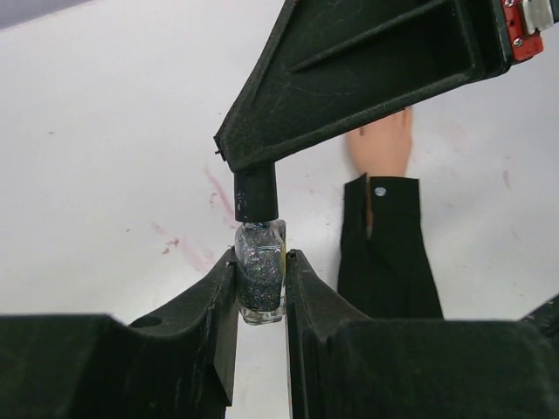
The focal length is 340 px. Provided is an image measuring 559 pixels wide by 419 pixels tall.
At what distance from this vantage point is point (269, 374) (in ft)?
1.25

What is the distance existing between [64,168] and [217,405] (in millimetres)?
464

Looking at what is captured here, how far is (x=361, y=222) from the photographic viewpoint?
0.41 meters

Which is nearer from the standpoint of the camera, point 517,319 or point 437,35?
point 437,35

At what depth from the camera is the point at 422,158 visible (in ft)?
1.58

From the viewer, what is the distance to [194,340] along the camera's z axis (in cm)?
6.5

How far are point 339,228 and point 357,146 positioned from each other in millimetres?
113

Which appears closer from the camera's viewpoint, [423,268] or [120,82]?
[423,268]

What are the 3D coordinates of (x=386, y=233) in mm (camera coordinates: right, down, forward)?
(121, 23, 395)

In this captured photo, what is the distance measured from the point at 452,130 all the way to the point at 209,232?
37.7 centimetres

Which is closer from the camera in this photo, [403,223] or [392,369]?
[392,369]

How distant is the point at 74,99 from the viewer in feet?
1.58

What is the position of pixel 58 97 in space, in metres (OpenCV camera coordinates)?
(-0.318, -0.165, 0.481)

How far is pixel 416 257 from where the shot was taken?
15.42 inches

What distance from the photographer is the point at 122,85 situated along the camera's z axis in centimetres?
49.3

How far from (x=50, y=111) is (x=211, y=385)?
1.742 feet

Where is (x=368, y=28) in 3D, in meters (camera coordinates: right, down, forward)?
(0.026, -0.056, 0.103)

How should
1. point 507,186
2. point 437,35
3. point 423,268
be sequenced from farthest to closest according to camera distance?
point 507,186 → point 423,268 → point 437,35

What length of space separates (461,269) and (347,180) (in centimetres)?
18.5

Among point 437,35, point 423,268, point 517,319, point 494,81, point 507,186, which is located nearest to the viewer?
point 437,35

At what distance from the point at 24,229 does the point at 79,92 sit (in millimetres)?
205

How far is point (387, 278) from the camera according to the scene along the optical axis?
15.06 inches

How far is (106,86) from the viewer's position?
49.0 cm
